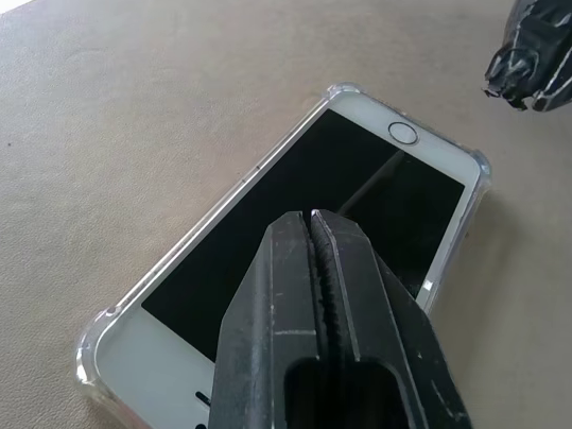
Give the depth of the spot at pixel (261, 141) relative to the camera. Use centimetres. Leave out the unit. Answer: 15.4
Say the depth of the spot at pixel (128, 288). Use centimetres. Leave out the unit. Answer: 11.3
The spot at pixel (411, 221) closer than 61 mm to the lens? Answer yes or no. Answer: no
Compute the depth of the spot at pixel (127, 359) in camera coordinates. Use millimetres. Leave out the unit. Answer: 92
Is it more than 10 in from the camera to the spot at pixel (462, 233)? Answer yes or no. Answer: no
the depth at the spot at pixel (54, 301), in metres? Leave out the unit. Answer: 0.107
